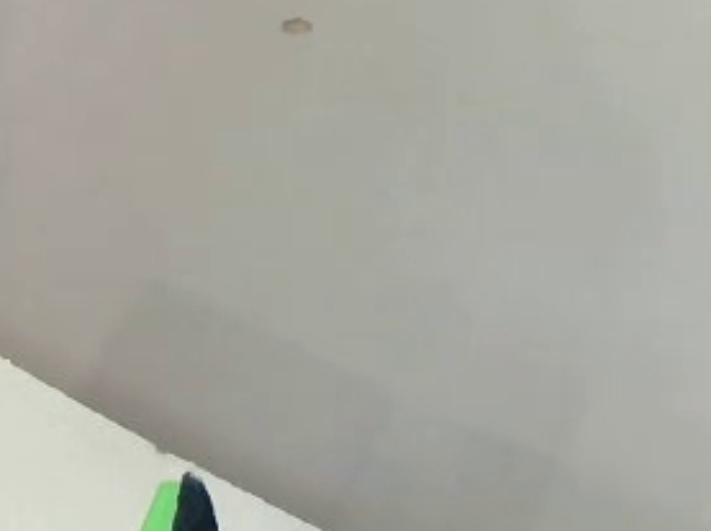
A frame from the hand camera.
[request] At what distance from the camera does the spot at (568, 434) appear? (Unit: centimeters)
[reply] 43.3
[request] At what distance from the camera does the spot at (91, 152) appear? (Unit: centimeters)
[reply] 49.4
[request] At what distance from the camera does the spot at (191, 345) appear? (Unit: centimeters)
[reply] 46.4
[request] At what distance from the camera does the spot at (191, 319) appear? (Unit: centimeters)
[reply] 46.6
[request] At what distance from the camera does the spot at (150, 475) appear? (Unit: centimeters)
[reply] 34.1
